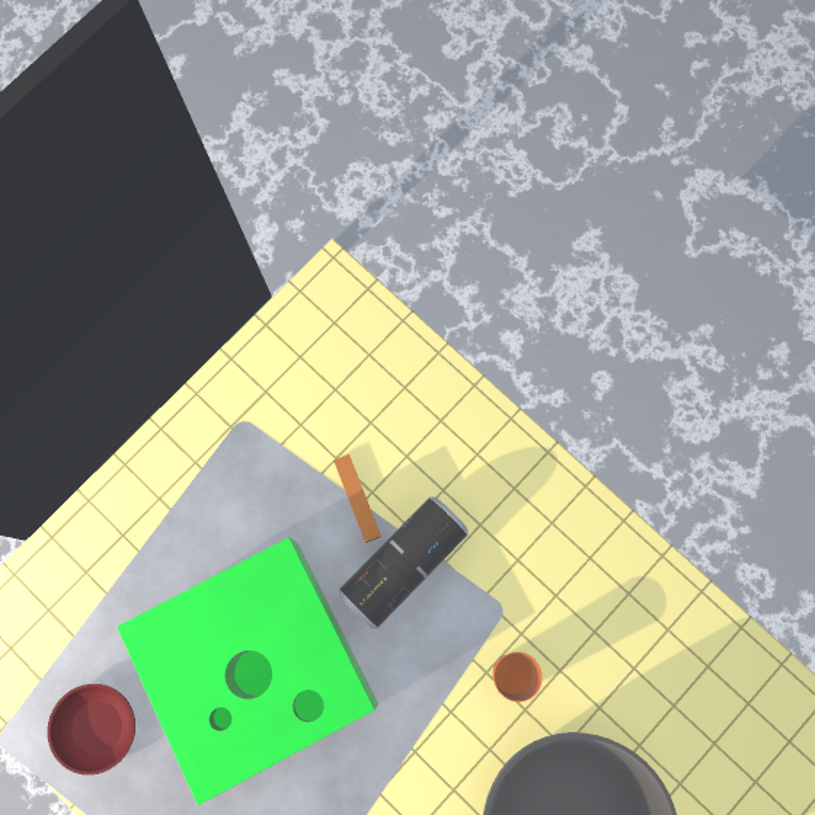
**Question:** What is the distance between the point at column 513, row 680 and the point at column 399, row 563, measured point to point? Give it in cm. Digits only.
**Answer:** 16.2

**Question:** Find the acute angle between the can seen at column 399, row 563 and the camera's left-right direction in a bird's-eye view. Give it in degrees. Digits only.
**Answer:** 45

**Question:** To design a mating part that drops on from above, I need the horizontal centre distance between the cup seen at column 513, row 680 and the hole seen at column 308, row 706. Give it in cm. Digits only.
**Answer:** 19.3

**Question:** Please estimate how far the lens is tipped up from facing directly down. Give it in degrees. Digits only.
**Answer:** 12

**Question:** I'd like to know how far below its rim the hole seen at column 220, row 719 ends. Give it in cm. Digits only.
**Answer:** 2.2

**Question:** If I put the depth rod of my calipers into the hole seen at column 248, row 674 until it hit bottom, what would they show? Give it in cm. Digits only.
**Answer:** 5.0

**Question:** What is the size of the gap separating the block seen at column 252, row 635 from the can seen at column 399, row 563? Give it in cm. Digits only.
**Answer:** 1.4

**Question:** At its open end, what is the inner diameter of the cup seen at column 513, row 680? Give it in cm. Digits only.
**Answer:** 4.3

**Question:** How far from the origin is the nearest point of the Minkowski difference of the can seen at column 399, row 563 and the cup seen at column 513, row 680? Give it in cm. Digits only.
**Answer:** 10.3

